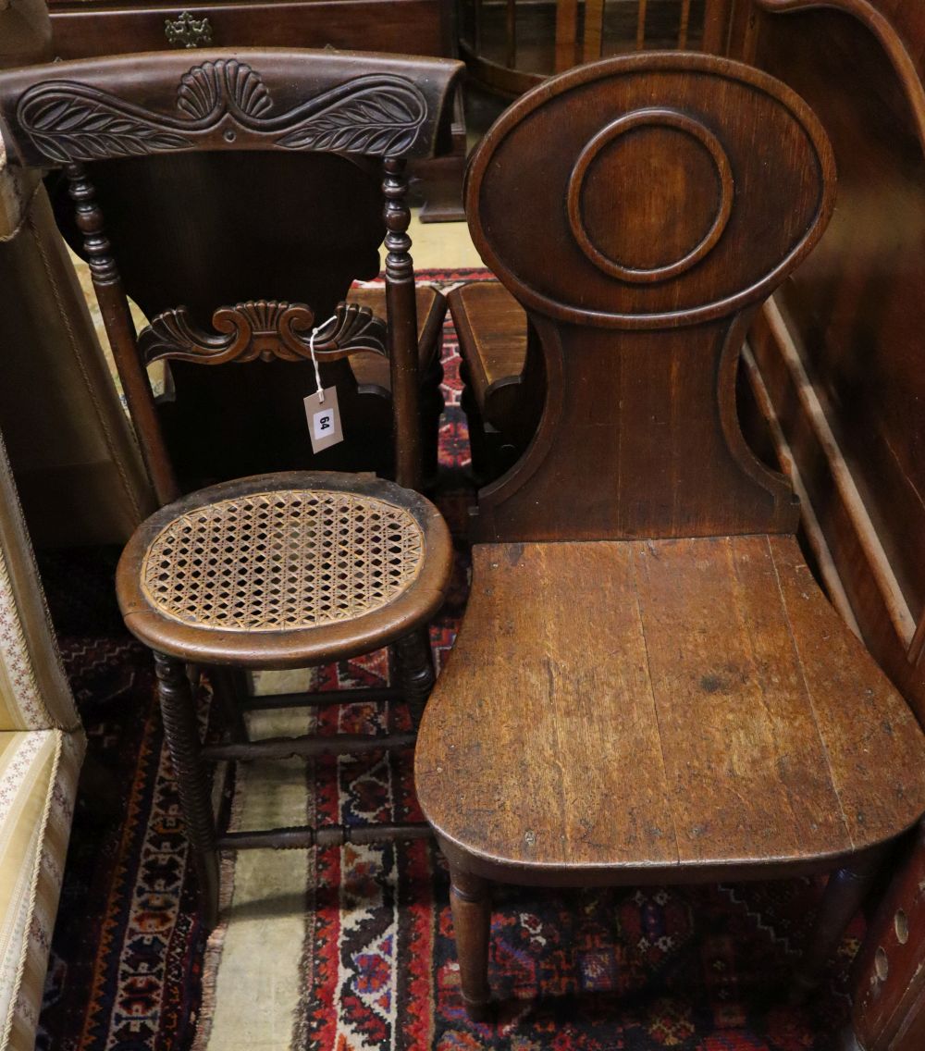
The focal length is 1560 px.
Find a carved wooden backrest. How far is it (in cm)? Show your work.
Location: (647, 288)
Edges: (622, 536), (668, 53)
Apparent size = √((668 - 622)² + (536 - 53)²) = 485 px
Real size ≈ 44.3 cm
Depth = focal length · real size / apparent size = 1560 · 44.3 / 485 = 142.5 cm
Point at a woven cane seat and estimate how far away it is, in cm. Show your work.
Location: (282, 564)
Edges: (117, 584), (446, 542)
Apparent size = √((446 - 117)² + (584 - 542)²) = 332 px
Real size ≈ 31.7 cm
Depth = focal length · real size / apparent size = 1560 · 31.7 / 332 = 149.0 cm
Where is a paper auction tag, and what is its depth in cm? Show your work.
Location: (324, 418)
Edges: (324, 388), (324, 448)
Apparent size = 448 - 388 = 60 px
Real size ≈ 6.0 cm
Depth = focal length · real size / apparent size = 1560 · 6.0 / 60 = 156.0 cm
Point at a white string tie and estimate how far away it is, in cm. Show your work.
Location: (315, 360)
Edges: (320, 402), (322, 322)
Apparent size = √((322 - 320)² + (402 - 322)²) = 80 px
Real size ≈ 7.9 cm
Depth = focal length · real size / apparent size = 1560 · 7.9 / 80 = 154.1 cm
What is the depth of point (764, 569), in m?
1.547
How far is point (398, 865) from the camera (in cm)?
176.9
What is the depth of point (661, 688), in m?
1.448
